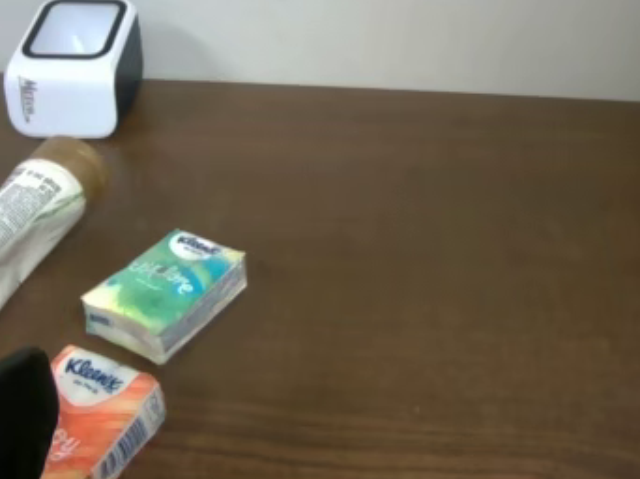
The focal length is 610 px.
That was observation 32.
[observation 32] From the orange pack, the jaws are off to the right as seen in the photo.
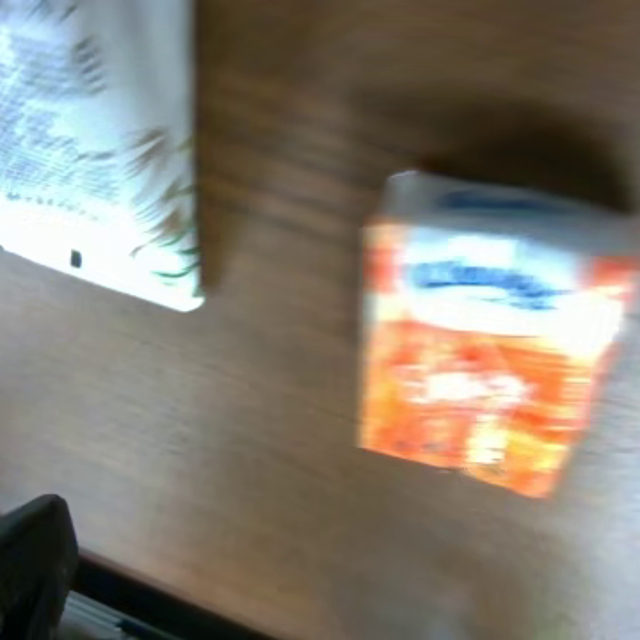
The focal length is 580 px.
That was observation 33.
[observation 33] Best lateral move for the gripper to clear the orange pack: left.
